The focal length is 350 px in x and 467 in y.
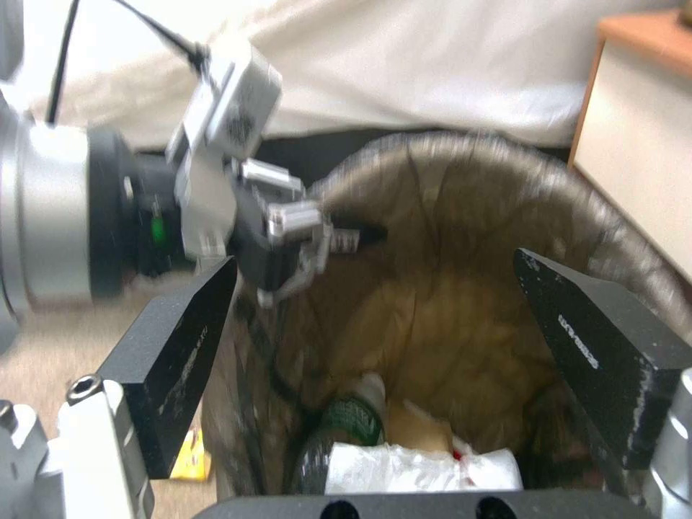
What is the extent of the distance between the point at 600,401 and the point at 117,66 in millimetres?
595

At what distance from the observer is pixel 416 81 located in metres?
0.495

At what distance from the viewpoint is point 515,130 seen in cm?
53.4

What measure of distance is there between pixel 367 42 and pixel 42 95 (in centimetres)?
46.9

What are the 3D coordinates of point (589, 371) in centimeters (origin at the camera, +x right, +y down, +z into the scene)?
(6.5, 2.3, 9.4)

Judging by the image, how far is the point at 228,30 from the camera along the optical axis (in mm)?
460

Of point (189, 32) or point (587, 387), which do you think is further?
point (189, 32)

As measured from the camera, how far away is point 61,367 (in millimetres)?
604

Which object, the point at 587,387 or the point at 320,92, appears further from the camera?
the point at 320,92

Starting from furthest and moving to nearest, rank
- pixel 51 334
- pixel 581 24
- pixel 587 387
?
pixel 51 334
pixel 581 24
pixel 587 387

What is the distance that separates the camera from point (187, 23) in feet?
1.504

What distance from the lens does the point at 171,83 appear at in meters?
0.500

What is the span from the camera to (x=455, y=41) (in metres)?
0.460

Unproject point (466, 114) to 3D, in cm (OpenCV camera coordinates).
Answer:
(17.7, -16.1, 52.3)

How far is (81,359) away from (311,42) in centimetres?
56.5

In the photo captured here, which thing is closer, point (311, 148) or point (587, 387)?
point (587, 387)

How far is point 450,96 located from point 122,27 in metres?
0.451

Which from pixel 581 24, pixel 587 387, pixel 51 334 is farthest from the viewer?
pixel 51 334

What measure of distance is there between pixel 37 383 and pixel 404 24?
72.0 cm

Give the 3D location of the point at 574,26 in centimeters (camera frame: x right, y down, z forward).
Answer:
(30.0, -22.9, 46.0)

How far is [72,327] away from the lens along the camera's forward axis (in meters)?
0.658

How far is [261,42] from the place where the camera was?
467mm

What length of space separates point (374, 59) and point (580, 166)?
330mm
